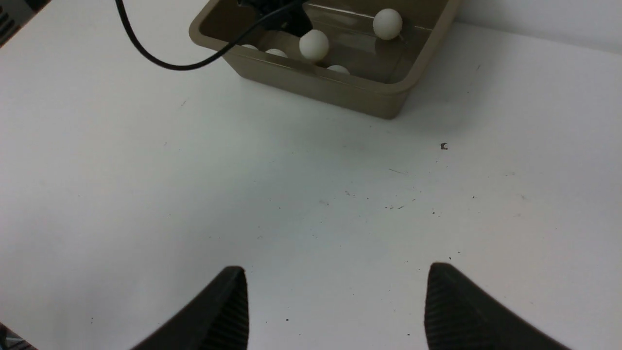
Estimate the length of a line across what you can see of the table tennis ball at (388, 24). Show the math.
Physical span ~ 3.9 cm
Edges: (372, 24), (402, 24)
Span in the image = 402 - 372 = 30 px
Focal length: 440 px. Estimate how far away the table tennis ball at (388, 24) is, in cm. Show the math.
Distance from the camera = focal length * physical span / span in the image = 440 * 3.9 / 30 = 57.2 cm
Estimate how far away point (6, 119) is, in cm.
66.2
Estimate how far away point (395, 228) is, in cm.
47.6
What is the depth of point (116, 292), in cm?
48.9
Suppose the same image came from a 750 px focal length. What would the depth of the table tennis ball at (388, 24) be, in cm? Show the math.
Distance from the camera = focal length * physical span / span in the image = 750 * 3.9 / 30 = 97.5 cm
